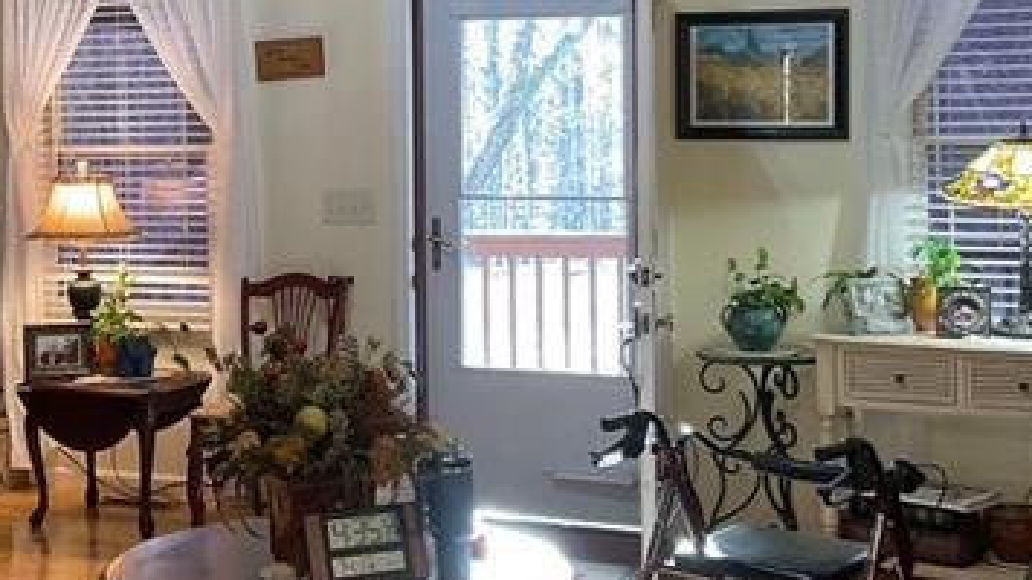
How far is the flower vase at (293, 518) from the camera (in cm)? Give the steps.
Edge pixels: (263, 505), (366, 505)
True size: about 23.0 cm
Apparent size = 366 - 263 = 103 px
Focal length: about 1770 px
Depth = focal length * true size / apparent size = 1770 * 23.0 / 103 = 395.2 cm
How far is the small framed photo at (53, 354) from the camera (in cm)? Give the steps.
Edge pixels: (22, 351), (91, 351)
True size: about 26.7 cm
Apparent size = 91 - 22 = 69 px
Depth = focal length * true size / apparent size = 1770 * 26.7 / 69 = 684.9 cm
